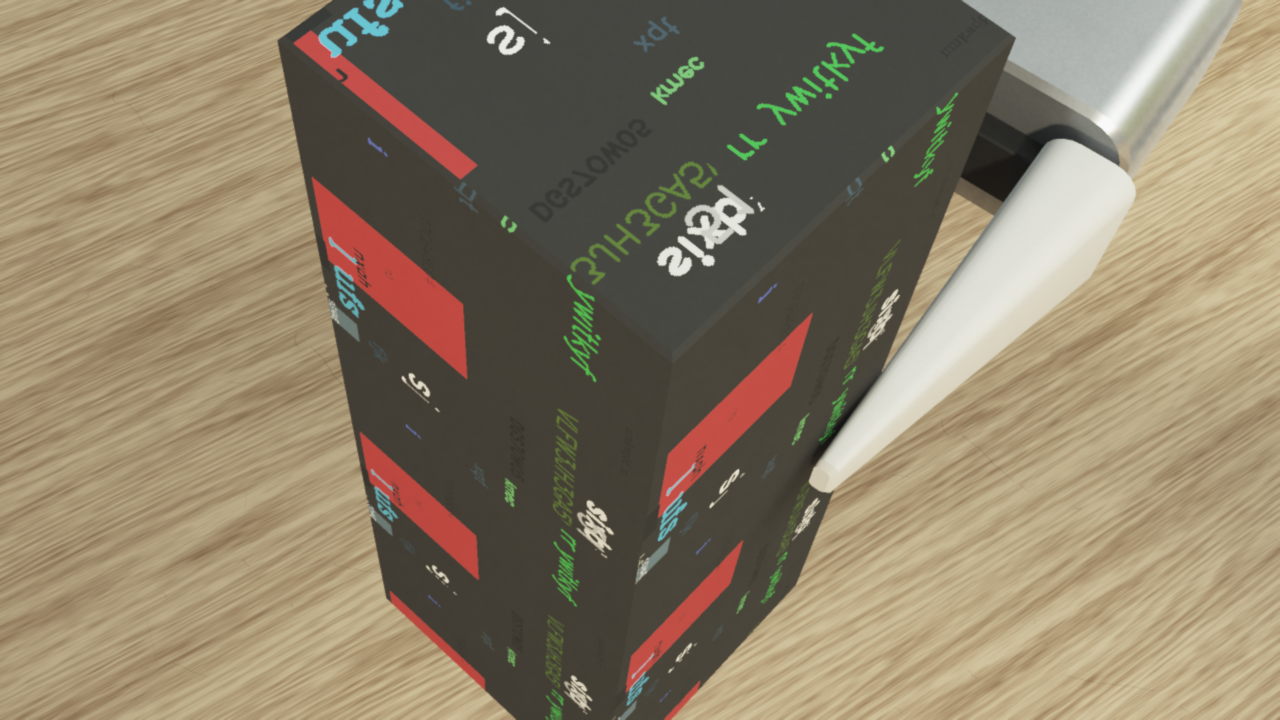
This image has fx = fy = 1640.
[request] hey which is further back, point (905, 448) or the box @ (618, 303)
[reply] Point (905, 448)
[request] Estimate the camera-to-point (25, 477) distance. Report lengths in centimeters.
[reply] ~67.9 centimetres
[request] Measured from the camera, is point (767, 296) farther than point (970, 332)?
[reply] No
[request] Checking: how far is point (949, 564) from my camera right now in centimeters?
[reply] ~65.1 centimetres
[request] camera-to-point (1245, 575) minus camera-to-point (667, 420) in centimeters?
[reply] ~43.9 centimetres
